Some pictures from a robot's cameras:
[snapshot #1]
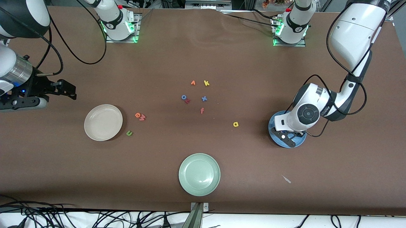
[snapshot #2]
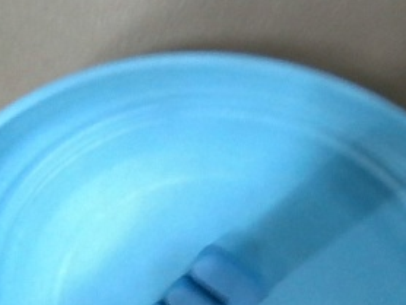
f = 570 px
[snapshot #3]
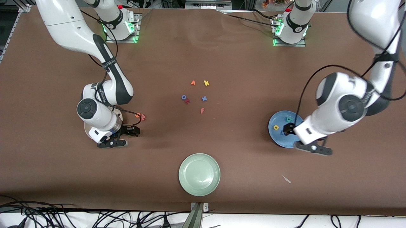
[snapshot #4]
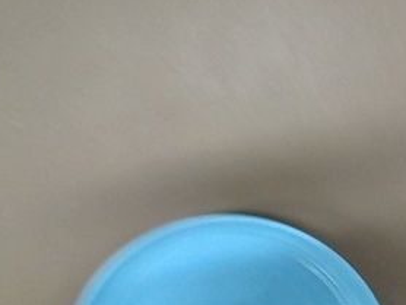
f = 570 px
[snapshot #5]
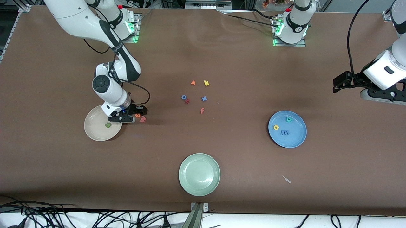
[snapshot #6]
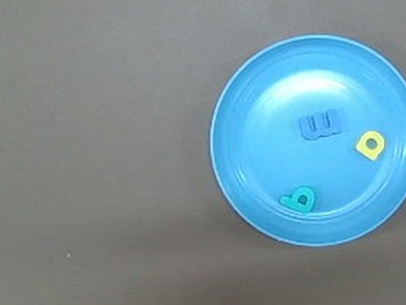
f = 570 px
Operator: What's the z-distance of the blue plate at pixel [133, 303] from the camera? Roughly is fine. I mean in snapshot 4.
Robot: 35 cm
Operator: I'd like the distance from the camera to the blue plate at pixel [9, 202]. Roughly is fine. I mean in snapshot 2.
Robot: 18 cm
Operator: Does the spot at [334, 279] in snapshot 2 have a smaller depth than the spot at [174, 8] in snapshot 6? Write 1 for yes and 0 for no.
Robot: 1
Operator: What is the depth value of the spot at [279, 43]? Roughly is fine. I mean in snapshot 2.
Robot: 17 cm
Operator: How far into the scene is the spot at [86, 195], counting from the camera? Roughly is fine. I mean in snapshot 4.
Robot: 36 cm
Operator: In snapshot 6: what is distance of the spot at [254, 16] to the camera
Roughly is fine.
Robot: 54 cm
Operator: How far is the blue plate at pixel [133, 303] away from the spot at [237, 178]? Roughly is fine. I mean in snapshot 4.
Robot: 10 cm
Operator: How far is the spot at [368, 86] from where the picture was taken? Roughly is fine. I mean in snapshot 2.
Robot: 17 cm
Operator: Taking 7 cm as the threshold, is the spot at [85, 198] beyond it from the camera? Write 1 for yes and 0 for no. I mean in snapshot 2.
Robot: 1
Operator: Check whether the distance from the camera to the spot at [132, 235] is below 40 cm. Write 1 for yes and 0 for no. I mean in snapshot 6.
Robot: 0
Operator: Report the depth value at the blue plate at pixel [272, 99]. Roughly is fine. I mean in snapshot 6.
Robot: 54 cm
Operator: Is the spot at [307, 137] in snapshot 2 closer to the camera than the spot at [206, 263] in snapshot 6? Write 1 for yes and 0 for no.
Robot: 1
